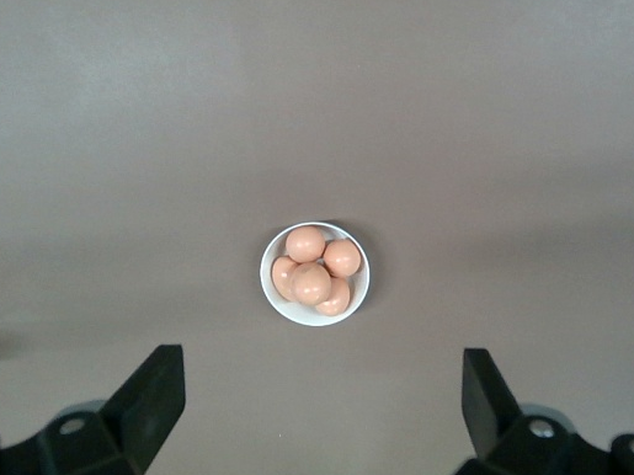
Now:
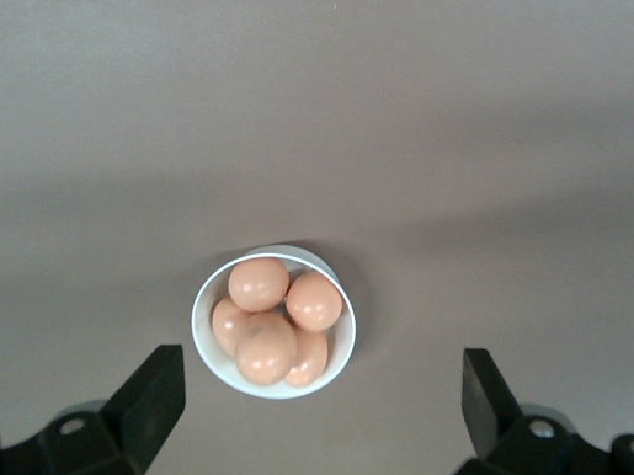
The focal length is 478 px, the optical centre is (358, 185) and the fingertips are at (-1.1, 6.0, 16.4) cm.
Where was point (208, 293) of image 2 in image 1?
[271, 252]
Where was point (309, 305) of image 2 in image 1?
[339, 257]
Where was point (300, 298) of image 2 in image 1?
[333, 253]
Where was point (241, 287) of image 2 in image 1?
[295, 244]
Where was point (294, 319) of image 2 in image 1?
[329, 266]
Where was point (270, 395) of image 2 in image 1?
[307, 322]
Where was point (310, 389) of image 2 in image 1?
[336, 319]
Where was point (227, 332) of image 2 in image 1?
[282, 280]
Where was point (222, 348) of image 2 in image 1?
[278, 291]
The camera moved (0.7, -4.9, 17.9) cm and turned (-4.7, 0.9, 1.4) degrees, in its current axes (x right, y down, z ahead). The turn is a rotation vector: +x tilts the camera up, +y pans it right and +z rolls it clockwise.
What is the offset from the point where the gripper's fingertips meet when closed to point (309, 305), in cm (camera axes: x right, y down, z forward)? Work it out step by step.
In image 1: (339, 257)
Lens distortion: small
With the camera's turn undone = (339, 257) rotated by (4.7, -0.9, -1.4) degrees = (333, 218)
Parallax in y = 218 - 305 = -87 px
Pixels from centre = 218 - 185 = 33 px
Depth = (focal length · move down - pixels from centre · move ahead) / parallax = (478 · (-4.9) - 33 · 17.9) / (-87) = (-2342.2 - 590.7) / (-87) = -2932.9 / (-87) = 33.7 cm
Right of the camera = (x - centre x) · depth / focal length = (309 - 358) · 33.7 / 478 = -3.5 cm
Down from the camera = (y - centre y) · depth / focal length = (305 - 185) · 33.7 / 478 = 8.5 cm
Offset = (right, down, depth) - fingertips = (-3.5, 8.5, 33.7) - (-1.1, 6.0, 16.4) = (-2.4, 2.5, 17.3) cm
Between the fingers? no
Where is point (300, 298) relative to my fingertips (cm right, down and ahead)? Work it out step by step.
In image 1: (333, 253)
Lens distortion: small
With the camera's turn undone = (333, 253) rotated by (4.7, -0.9, -1.4) degrees = (327, 214)
Parallax in y = 214 - 298 = -84 px
Pixels from centre = 214 - 185 = 29 px
Depth = (focal length · move down - pixels from centre · move ahead) / parallax = (478 · (-4.9) - 29 · 17.9) / (-84) = (-2342.2 - 519.1) / (-84) = -2861.3 / (-84) = 34.1 cm
Right of the camera = (x - centre x) · depth / focal length = (300 - 358) · 34.1 / 478 = -4.1 cm
Down from the camera = (y - centre y) · depth / focal length = (298 - 185) · 34.1 / 478 = 8.1 cm
Offset = (right, down, depth) - fingertips = (-4.1, 8.1, 34.1) - (-1.1, 6.0, 16.4) = (-3.0, 2.1, 17.7) cm
Between the fingers? no
